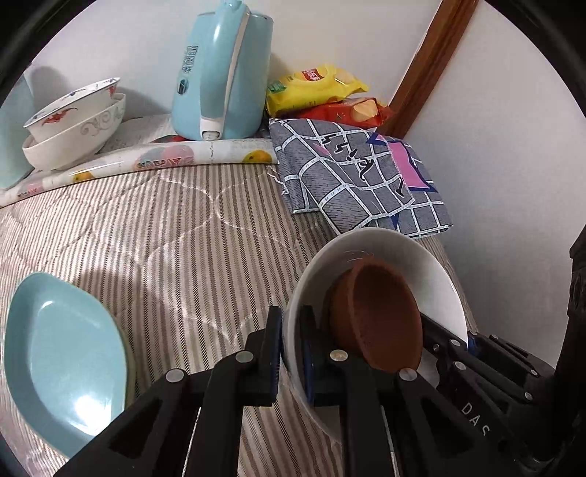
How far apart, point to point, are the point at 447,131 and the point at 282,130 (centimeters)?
That's roughly 39.6cm.
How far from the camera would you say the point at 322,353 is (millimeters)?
Maybe 81mm.
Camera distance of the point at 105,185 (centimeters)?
Around 20.5cm.
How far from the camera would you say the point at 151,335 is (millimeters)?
Estimated at 149mm.
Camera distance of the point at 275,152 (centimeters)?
Close to 25.5cm.
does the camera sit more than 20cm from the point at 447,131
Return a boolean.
True
